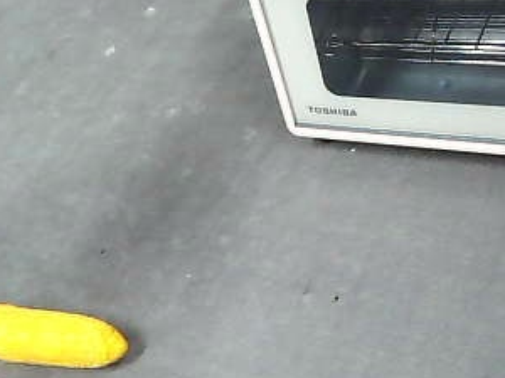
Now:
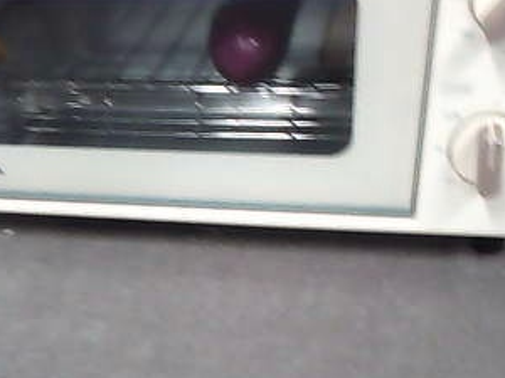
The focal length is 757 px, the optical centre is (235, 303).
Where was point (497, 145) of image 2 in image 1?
out of view
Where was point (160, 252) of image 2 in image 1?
[474, 173]
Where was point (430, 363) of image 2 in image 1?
out of view
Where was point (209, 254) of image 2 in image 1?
out of view
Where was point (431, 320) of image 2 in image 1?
out of view
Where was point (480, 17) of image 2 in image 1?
out of view
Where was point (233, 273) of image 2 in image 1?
out of view
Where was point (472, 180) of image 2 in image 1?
out of view
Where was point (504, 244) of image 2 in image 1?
out of view
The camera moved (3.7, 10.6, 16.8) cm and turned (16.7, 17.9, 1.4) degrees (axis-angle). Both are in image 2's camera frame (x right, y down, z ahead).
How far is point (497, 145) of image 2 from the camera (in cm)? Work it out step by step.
Match in image 1: out of view, so can't triangulate
Depth by eye ≈ 35.8 cm
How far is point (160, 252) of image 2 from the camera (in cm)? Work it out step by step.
Match in image 1: (474, 173)
Lens distortion: small
With the camera's turn undone = (474, 173) rotated by (-16.7, -17.9, -1.4) degrees = (227, 395)
Disparity in y = 395 - 252 = 143 px
Pixels from centre = 395 - 303 = 92 px
Depth = (focal length * move down - pixels from centre * move ahead) / disparity = (757 * 10.6 - 92 * 16.8) / 143 = (8024.2 - 1545.6) / 143 = 6478.6 / 143 = 45.3 cm
